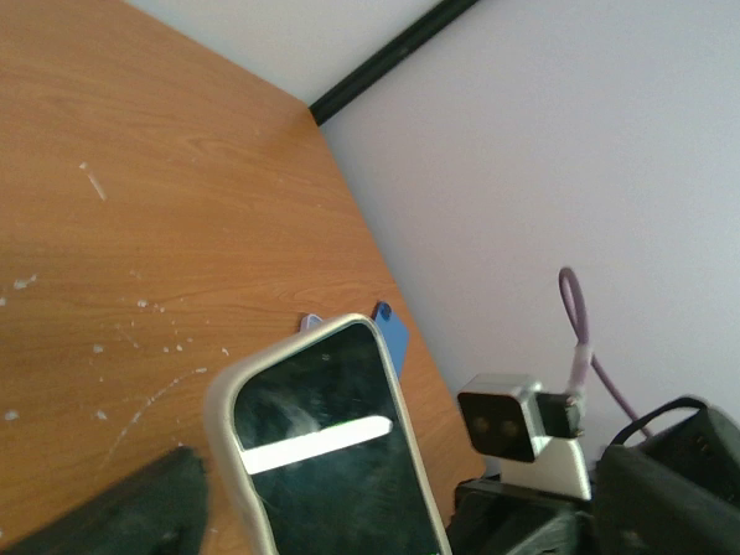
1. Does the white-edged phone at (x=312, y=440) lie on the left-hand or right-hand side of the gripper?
Confirmed: left.
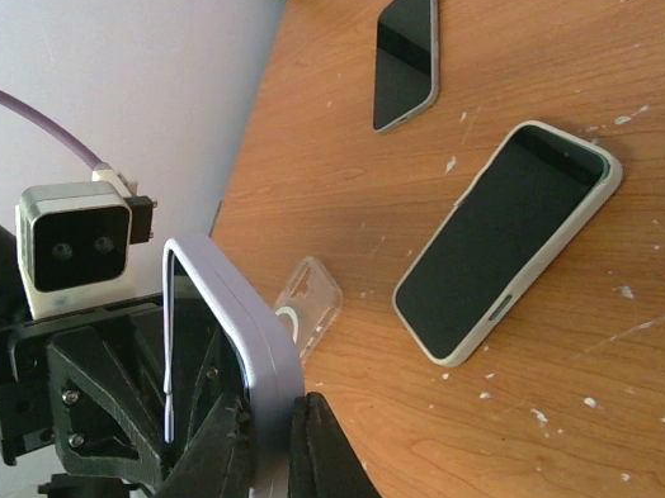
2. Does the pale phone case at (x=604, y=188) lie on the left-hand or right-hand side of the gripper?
Confirmed: right.
